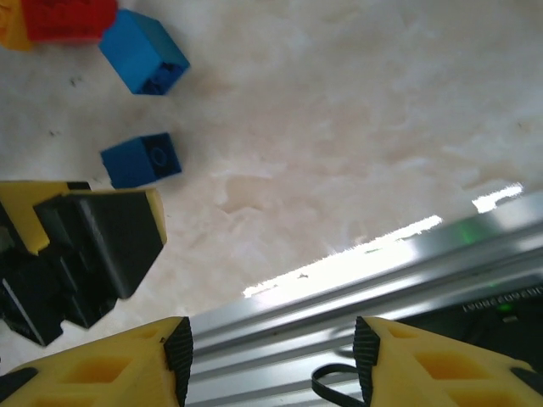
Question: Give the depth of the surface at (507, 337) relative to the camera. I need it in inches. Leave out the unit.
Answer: 7.0

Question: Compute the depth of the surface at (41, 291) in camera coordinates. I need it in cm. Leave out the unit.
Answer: 14.9

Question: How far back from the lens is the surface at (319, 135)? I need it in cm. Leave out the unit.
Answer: 21.0

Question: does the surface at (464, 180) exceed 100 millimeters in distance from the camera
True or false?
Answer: true

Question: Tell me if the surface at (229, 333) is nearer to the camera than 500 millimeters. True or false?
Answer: true

